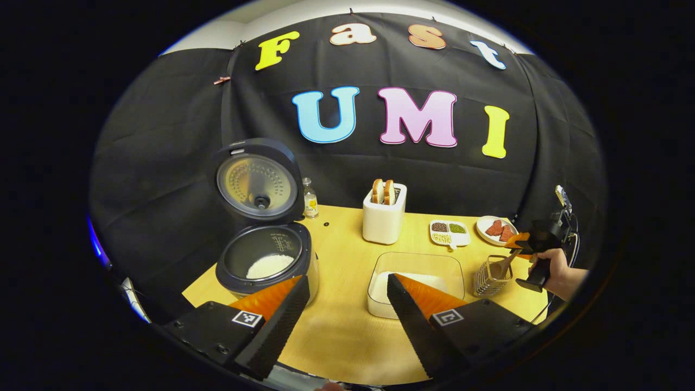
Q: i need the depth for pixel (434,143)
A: 0.66 m
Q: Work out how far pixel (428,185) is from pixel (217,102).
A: 1.35 m
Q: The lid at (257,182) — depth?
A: 0.38 m
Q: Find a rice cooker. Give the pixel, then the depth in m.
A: (266,261), 0.45 m
